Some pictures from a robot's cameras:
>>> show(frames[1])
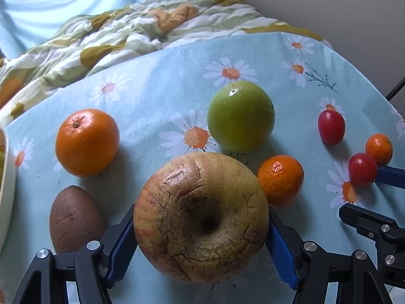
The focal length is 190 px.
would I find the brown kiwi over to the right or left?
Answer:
left
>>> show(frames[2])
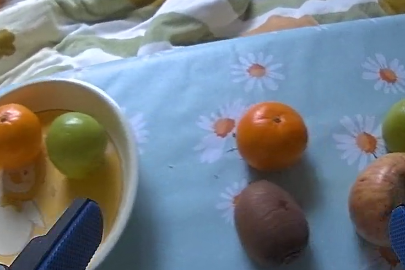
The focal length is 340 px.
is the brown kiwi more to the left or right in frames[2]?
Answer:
right
